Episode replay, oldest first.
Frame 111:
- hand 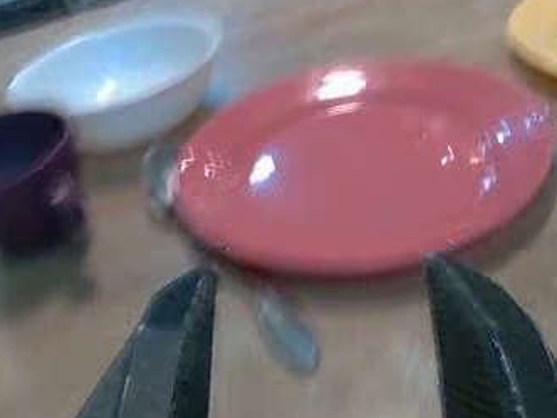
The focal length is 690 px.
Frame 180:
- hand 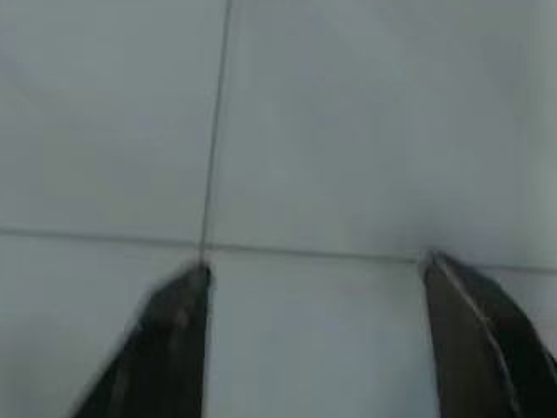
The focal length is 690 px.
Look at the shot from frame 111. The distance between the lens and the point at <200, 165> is 16.1 inches.
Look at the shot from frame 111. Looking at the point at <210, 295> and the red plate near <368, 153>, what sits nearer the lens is the point at <210, 295>.
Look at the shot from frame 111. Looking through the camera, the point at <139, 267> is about 14.4 inches away.
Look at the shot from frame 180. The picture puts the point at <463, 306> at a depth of 3.8 inches.
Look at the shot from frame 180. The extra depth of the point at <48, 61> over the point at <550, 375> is 29.9 inches.
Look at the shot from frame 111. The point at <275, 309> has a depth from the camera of 12.4 inches.
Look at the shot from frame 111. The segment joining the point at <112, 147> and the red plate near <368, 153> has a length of 6.7 inches.
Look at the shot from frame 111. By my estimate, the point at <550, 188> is 13.7 inches from the camera.
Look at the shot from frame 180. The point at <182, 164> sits 30.7 inches from the camera.
